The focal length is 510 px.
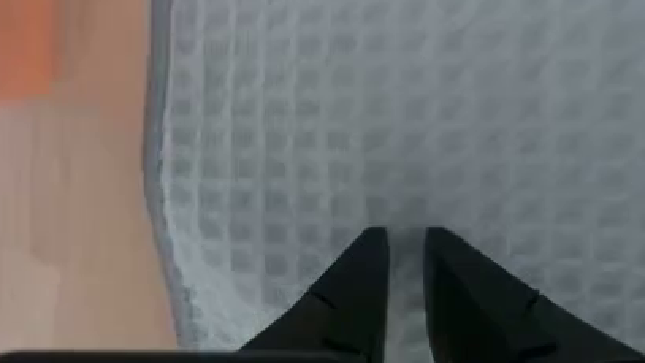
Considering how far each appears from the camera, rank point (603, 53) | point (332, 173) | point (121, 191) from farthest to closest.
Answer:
1. point (121, 191)
2. point (332, 173)
3. point (603, 53)

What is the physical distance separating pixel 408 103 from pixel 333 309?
0.188 feet

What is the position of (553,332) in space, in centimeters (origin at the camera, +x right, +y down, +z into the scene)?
(2.9, 1.9, 6.2)

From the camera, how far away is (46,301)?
0.171m

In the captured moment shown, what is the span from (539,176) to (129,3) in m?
0.111

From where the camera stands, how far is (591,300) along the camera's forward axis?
105 millimetres

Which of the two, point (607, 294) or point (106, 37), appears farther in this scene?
point (106, 37)

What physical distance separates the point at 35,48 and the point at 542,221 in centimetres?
14.0

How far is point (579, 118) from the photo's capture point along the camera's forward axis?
10.0 centimetres

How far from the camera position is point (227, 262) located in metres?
0.132

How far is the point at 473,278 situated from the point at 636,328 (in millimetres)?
51

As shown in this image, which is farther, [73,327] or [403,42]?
[73,327]

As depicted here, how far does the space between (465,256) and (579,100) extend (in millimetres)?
41

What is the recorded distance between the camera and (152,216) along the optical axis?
0.146 meters

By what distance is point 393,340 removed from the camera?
0.116 meters

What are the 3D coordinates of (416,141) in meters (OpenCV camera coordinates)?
(0.021, -0.009, 0.112)

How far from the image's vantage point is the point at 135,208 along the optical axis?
5.85 inches

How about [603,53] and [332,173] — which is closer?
[603,53]

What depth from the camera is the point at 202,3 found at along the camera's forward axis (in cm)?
12.7

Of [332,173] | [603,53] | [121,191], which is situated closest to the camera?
[603,53]

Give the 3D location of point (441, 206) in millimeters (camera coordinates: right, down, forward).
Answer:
(26, 6, 111)

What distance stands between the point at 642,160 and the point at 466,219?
0.037 m

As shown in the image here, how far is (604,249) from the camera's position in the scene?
103mm
